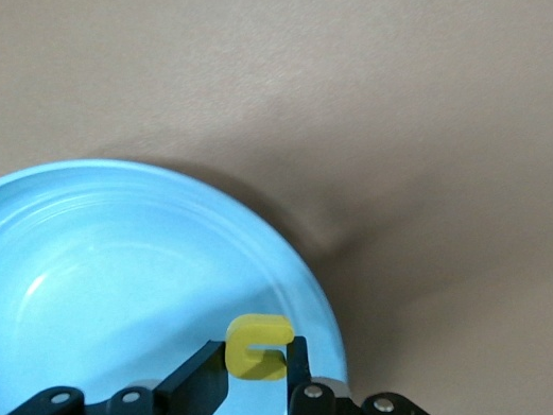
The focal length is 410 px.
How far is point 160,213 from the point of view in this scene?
177 millimetres

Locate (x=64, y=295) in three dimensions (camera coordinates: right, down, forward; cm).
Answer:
(-9.8, 4.1, 18.9)

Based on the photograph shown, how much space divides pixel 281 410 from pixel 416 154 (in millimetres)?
134

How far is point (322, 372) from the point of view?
0.179 m

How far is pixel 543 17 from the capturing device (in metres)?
0.168

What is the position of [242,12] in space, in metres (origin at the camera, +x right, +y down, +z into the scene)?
(-0.014, -0.081, 0.169)

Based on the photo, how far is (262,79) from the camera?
0.572 feet

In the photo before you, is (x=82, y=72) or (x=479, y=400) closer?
(x=82, y=72)

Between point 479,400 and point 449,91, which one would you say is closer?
point 449,91

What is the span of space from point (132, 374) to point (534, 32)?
23.5cm

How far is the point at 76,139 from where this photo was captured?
180 millimetres

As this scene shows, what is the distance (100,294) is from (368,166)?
0.443ft

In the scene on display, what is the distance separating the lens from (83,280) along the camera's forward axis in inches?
7.38

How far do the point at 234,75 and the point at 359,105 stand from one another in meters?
0.055

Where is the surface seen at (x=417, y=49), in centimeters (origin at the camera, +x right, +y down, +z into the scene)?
(5.9, -6.6, 17.1)

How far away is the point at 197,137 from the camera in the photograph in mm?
179

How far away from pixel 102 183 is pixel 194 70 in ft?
0.200

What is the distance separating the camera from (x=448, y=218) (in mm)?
185

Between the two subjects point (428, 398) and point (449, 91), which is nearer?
point (449, 91)

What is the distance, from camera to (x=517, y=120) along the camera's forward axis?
0.176m

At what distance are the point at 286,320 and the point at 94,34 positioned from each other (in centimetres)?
14.1
